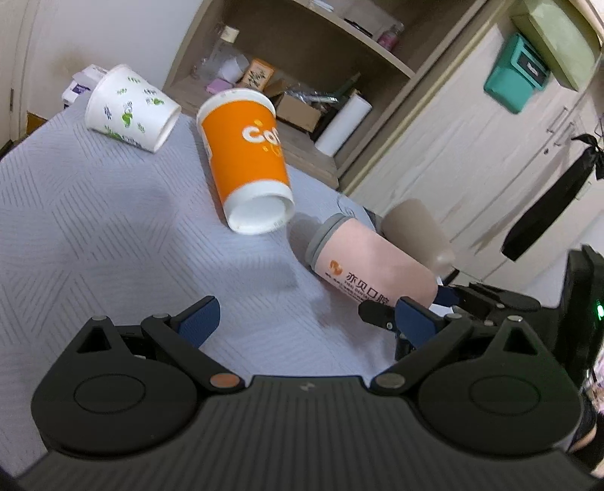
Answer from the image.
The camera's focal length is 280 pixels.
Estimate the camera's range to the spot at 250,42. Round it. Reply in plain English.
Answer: Maybe 0.67 m.
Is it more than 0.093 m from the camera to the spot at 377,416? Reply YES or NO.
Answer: NO.
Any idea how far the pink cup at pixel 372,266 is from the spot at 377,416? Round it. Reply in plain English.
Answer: roughly 0.18 m
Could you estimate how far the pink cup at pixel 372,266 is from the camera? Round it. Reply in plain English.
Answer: The camera is 0.22 m from the pink cup at pixel 372,266.
